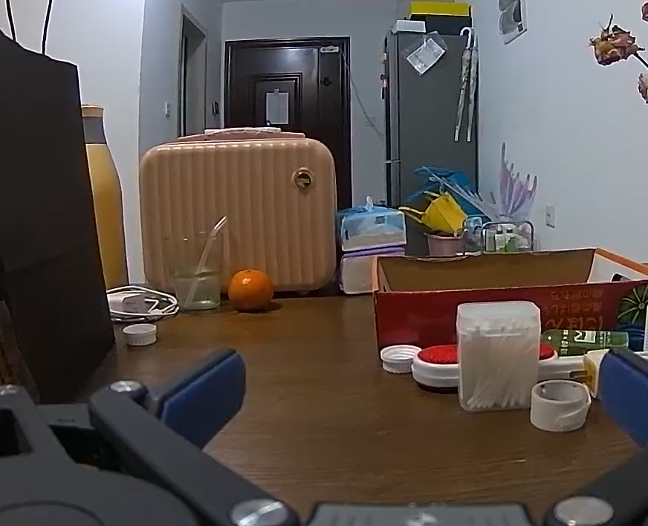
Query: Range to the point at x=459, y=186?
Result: Roughly 3.046 m.
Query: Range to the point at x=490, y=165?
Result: Roughly 3.027 m.
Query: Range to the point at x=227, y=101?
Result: Roughly 4.945 m.
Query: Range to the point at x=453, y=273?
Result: Roughly 0.762 m.
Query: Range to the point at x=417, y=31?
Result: Roughly 3.223 m.
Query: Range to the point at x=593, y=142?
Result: Roughly 1.718 m.
